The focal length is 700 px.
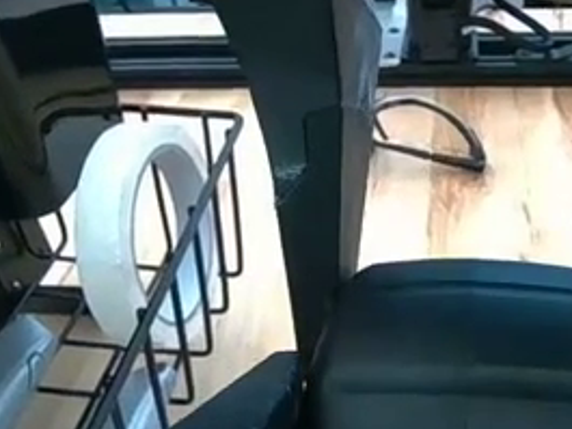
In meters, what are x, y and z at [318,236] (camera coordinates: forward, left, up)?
(0.120, -0.006, -0.004)

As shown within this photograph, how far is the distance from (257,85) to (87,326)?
0.29 metres

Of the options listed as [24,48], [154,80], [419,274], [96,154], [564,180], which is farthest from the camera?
[154,80]

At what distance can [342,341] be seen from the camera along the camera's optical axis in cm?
10.1

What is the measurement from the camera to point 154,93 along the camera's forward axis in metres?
0.65

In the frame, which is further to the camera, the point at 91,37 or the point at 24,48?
the point at 91,37

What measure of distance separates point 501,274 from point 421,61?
0.52 m

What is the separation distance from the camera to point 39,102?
0.886 feet

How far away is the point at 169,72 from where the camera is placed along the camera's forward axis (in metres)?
0.66

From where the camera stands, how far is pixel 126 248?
290 millimetres

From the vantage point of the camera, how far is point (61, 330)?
37.1 centimetres

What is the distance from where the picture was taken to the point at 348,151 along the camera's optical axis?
12.0cm

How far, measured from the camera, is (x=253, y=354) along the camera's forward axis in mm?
375

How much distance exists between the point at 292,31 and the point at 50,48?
0.19 metres

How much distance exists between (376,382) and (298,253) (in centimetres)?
3.3

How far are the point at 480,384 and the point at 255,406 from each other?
31 mm

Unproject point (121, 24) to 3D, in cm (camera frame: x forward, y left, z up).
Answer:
(77.9, 16.4, 19.5)

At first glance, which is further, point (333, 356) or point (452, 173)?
point (452, 173)

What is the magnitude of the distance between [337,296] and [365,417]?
1.02 inches

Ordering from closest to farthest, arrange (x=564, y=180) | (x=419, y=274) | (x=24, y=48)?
(x=419, y=274)
(x=24, y=48)
(x=564, y=180)

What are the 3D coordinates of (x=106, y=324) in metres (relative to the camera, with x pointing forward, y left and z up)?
(0.297, 0.071, -0.045)

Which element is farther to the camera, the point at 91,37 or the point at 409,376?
the point at 91,37

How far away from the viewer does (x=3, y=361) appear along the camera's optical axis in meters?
0.32
